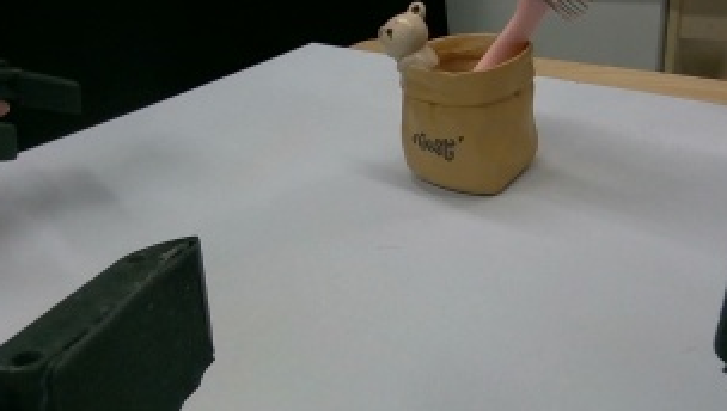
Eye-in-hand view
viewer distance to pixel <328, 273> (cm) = 28
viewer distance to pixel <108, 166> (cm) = 48
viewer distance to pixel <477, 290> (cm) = 24
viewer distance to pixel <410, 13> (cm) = 29
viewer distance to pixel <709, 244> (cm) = 23
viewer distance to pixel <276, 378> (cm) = 22
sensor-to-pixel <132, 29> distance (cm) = 120
